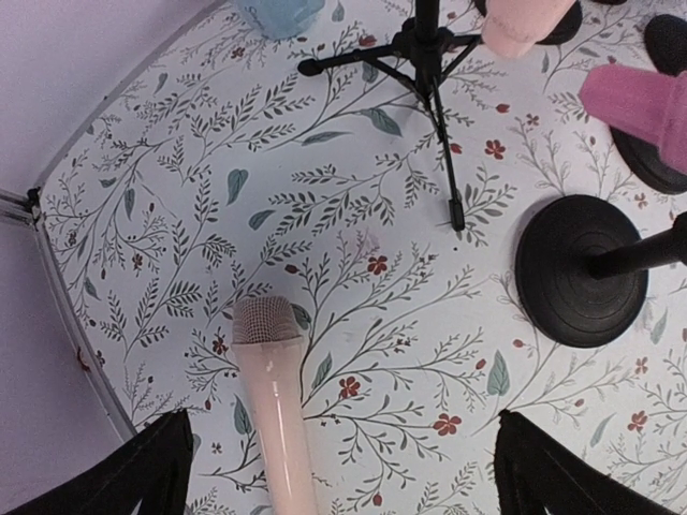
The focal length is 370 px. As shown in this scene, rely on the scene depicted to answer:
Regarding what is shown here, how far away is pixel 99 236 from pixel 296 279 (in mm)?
218

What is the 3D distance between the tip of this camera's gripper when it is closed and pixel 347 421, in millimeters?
169

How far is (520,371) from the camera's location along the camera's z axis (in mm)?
230

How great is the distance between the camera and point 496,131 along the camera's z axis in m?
0.260

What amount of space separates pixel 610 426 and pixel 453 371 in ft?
0.468

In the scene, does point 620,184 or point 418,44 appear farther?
point 620,184

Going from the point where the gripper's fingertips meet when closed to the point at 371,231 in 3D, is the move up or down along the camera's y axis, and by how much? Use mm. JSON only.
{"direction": "up", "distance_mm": 67}

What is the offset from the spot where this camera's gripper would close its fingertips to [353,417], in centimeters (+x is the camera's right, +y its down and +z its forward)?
(1.0, 6.8, 15.3)

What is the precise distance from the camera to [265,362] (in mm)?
219

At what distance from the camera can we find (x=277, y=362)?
0.221 m

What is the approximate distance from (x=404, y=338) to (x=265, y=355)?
0.096 m

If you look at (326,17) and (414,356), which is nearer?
(414,356)

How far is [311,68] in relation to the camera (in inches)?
11.15

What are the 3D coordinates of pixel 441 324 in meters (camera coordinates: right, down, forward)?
(0.071, 0.050, 0.247)

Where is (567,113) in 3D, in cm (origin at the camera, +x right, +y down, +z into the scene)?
(19.0, -11.7, 25.1)

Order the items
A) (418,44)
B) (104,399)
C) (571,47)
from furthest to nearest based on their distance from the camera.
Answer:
(104,399) → (571,47) → (418,44)

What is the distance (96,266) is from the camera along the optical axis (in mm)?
310

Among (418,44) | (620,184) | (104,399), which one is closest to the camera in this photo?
(418,44)

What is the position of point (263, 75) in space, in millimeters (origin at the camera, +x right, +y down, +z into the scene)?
(-70, -163, 307)

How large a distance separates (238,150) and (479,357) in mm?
252

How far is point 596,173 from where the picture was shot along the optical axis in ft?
0.787

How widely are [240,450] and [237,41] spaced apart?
0.379 m

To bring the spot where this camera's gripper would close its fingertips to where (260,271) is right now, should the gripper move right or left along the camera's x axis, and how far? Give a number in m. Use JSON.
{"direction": "left", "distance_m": 0.061}

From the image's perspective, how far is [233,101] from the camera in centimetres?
30.8

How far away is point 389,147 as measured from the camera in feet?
0.897

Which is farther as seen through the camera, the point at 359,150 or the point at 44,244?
the point at 44,244

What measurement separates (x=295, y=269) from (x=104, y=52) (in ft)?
1.135
